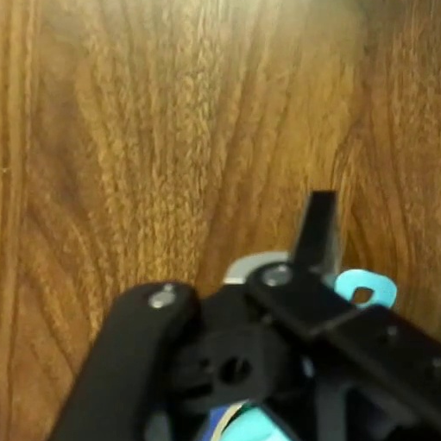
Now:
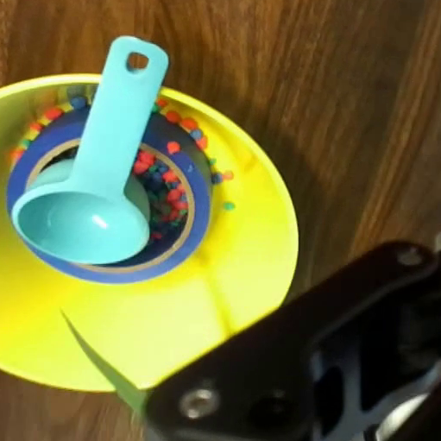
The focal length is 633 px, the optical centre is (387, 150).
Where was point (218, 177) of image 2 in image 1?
hidden
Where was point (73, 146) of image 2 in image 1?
hidden
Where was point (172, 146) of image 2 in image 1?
hidden
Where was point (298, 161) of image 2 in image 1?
out of view
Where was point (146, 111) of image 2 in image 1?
hidden
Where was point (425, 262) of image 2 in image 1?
on the gripper
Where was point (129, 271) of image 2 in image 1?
out of view
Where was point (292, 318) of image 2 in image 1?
on the gripper
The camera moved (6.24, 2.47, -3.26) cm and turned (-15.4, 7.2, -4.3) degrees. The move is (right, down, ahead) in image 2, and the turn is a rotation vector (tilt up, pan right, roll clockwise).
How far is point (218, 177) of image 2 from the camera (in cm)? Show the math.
Match in image 1: hidden, so can't triangulate
Depth by eye ≈ 35.7 cm
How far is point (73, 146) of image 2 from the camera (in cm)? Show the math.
Match in image 1: hidden, so can't triangulate
Depth by eye ≈ 31.0 cm
